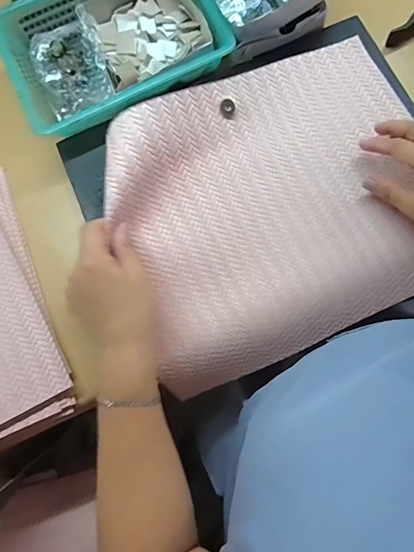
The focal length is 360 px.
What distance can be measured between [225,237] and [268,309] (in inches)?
3.58

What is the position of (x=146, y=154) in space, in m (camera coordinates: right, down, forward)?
(-0.059, -0.121, 0.360)

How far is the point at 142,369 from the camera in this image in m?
0.32

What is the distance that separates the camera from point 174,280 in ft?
1.24

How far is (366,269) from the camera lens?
14.88 inches

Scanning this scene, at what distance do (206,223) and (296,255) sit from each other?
0.10 m

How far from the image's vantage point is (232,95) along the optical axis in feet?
1.30

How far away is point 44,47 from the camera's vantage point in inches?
17.87

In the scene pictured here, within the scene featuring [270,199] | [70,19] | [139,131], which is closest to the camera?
[139,131]

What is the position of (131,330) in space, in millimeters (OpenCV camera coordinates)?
(-66, 49, 323)

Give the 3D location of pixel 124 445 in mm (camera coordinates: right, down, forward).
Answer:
(-69, 143, 304)

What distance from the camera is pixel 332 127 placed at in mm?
406

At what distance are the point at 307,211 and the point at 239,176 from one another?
85mm

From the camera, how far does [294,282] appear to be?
37.9cm

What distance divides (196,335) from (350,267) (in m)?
0.18

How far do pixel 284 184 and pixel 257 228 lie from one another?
60 mm

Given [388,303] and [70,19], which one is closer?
[388,303]

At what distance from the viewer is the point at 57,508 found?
51.4cm

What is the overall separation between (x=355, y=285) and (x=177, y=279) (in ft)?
0.64

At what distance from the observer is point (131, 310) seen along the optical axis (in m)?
0.33

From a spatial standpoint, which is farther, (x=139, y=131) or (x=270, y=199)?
(x=270, y=199)

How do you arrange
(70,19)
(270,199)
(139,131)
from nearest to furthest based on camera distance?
(139,131) → (270,199) → (70,19)
